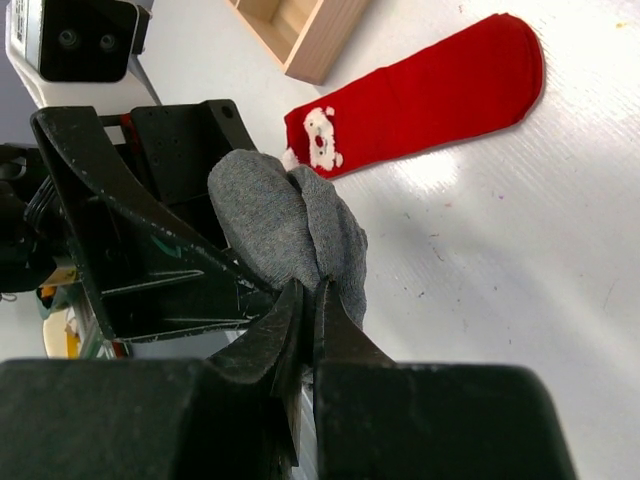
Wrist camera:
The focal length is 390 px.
Between the point at (202, 89) and the point at (419, 245), the lens is nearest to the point at (419, 245).
The photo places the point at (70, 89) at a depth of 18.4 centimetres.
The point at (477, 18) has a depth from the camera of 28.5 centimetres.
In this photo, of the point at (290, 188) and the point at (434, 314), the more distant one is the point at (434, 314).
From where the picture was taken, the point at (28, 122) is about 72.6 centimetres away.
